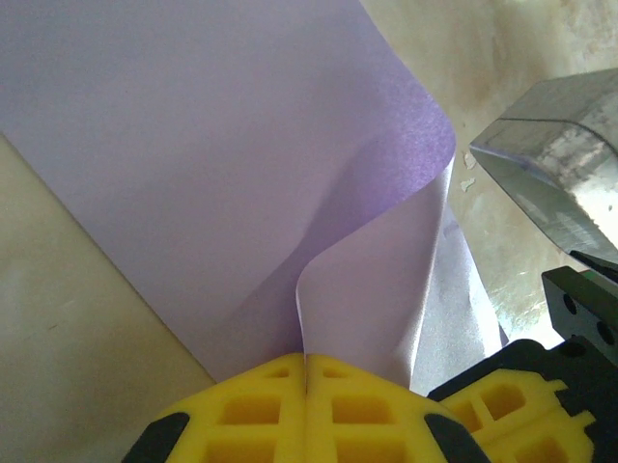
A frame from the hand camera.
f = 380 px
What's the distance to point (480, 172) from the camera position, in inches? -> About 6.0 in
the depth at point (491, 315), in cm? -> About 15.5 cm
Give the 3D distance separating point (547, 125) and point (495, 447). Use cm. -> About 7.5 cm
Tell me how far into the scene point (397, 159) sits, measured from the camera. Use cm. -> About 12.3 cm
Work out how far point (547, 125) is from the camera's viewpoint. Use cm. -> About 7.0 cm
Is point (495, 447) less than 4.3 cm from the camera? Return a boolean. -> False
